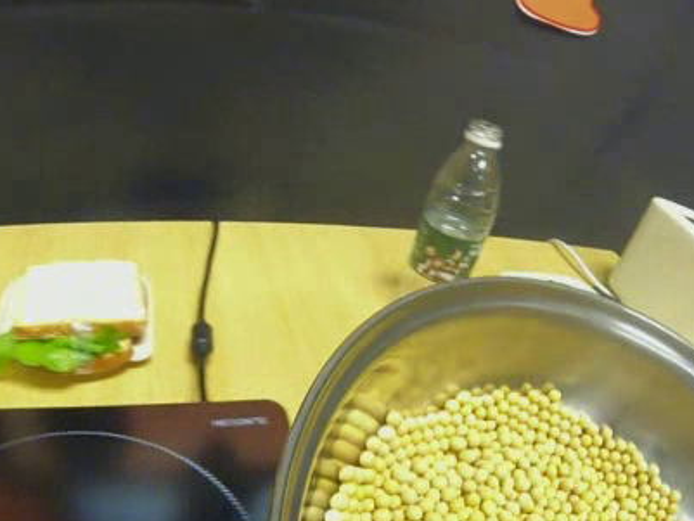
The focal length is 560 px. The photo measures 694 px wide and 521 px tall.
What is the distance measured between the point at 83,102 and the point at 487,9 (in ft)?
1.654

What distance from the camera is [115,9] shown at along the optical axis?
0.515m

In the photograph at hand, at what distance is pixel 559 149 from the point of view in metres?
0.763

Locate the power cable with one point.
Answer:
(203, 291)

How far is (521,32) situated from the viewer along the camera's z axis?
0.655 meters

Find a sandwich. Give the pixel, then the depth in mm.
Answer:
(71, 317), 319 mm

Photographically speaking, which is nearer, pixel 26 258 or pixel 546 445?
pixel 546 445

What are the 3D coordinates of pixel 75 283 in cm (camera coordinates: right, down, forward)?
(-19.6, 1.4, 36.9)

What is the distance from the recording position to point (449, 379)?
22.5cm

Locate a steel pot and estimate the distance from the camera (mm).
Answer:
(570, 360), 239 mm

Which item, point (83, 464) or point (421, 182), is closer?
point (83, 464)

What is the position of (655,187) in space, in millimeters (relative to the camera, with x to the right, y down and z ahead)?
(536, -166, 842)

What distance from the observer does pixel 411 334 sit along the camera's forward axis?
19.3cm

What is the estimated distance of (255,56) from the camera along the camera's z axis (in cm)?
58.7

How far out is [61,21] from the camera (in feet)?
1.650

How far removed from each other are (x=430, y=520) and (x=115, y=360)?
246mm

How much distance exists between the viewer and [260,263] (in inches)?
22.16

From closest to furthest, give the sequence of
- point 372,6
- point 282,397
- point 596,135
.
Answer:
1. point 282,397
2. point 372,6
3. point 596,135

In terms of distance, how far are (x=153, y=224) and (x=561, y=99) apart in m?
0.588

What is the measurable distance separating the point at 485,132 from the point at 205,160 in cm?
32.4
